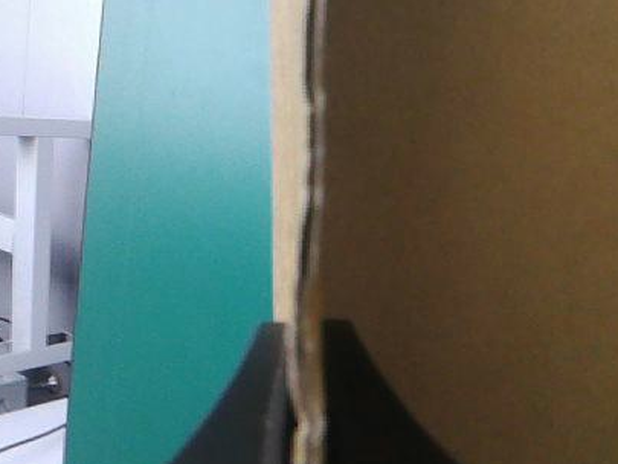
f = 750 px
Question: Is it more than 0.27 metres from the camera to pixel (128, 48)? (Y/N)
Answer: Y

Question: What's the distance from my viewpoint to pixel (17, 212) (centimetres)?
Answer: Approx. 171.1 centimetres

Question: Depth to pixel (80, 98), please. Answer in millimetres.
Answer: Approx. 1739 millimetres

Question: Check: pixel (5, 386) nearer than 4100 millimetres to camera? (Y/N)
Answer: Y

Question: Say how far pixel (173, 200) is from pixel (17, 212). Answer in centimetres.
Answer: Approx. 139.1 centimetres

